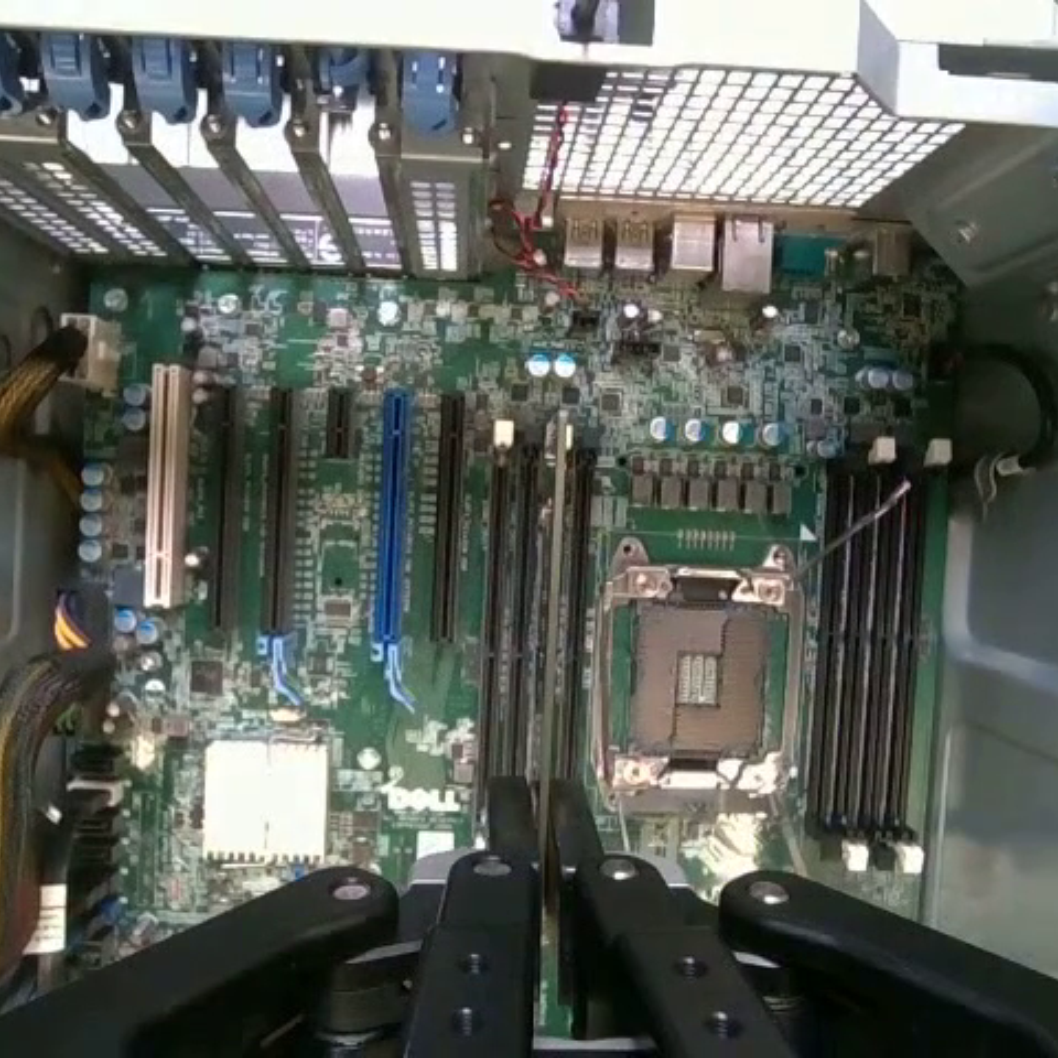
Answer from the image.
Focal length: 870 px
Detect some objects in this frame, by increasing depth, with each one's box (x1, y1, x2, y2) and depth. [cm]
1. blue plastic latch: [132, 37, 196, 123], 19.2 cm
2. blue plastic latch: [220, 42, 284, 128], 19.2 cm
3. blue plastic latch: [40, 33, 110, 121], 19.3 cm
4. blue plastic latch: [401, 51, 458, 134], 19.5 cm
5. white heat sink: [525, 68, 963, 207], 23.1 cm
6. white expansion slot: [143, 364, 194, 608], 30.3 cm
7. black memory slot: [203, 388, 245, 630], 31.1 cm
8. black memory slot: [260, 388, 298, 635], 31.2 cm
9. blue expansion slot: [373, 390, 414, 712], 31.5 cm
10. black memory slot: [432, 395, 465, 644], 31.6 cm
11. green motherboard: [82, 236, 957, 948], 31.8 cm
12. black memory slot: [886, 481, 928, 833], 31.9 cm
13. black memory slot: [864, 474, 906, 831], 32.0 cm
14. black memory slot: [505, 445, 540, 776], 32.0 cm
15. black memory slot: [553, 450, 597, 780], 32.1 cm
16. black memory slot: [476, 450, 511, 796], 32.1 cm
17. black memory slot: [807, 469, 849, 824], 32.2 cm

